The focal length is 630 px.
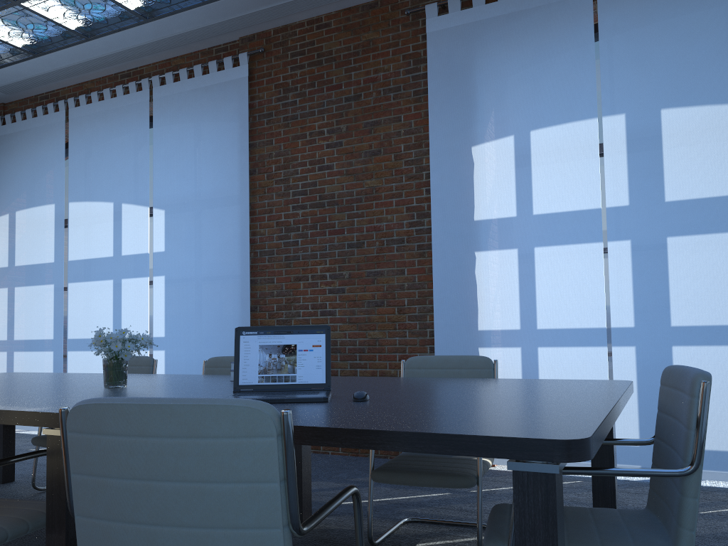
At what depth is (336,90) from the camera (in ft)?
18.7

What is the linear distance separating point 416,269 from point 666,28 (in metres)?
2.51

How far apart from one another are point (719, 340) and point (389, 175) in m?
2.81

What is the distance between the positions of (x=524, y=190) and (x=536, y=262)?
1.87ft

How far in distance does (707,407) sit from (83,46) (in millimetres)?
6572

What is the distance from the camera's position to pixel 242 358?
8.33ft

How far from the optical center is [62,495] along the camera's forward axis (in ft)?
7.13

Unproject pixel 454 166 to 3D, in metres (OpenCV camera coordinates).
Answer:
(0.73, -1.06, 5.09)

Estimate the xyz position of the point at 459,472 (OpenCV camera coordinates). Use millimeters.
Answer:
(445, 810, 2930)

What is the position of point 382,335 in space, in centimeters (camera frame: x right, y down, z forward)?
(16, 32, 539)

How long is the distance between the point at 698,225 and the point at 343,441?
3.67 metres

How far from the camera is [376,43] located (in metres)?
5.54

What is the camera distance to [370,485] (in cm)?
309

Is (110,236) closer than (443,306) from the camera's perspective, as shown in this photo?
No

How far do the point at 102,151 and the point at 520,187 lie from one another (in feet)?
15.1

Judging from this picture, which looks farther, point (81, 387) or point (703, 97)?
point (703, 97)

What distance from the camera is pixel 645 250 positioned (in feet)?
14.6

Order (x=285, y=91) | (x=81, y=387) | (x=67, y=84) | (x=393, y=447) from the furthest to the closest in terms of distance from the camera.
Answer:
1. (x=67, y=84)
2. (x=285, y=91)
3. (x=81, y=387)
4. (x=393, y=447)

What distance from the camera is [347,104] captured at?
222 inches

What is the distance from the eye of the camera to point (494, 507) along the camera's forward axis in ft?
7.70

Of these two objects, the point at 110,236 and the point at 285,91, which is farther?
the point at 110,236

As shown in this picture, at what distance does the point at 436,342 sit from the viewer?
16.7ft

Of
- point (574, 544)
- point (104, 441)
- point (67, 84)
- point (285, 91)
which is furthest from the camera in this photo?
point (67, 84)
